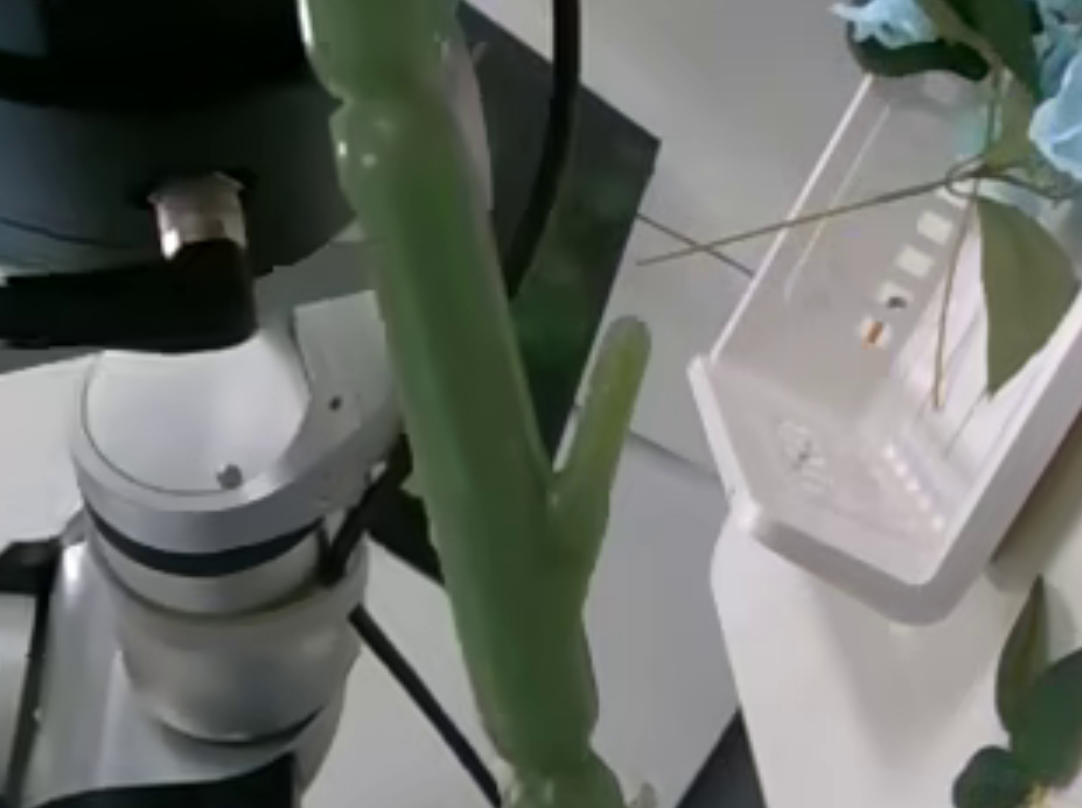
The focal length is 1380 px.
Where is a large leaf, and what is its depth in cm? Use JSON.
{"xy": [1052, 725], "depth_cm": 55.0}
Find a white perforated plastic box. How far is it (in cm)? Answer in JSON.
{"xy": [838, 407], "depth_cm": 85.2}
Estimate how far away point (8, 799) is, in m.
0.42
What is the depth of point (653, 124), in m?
2.46
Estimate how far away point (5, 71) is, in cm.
14.7
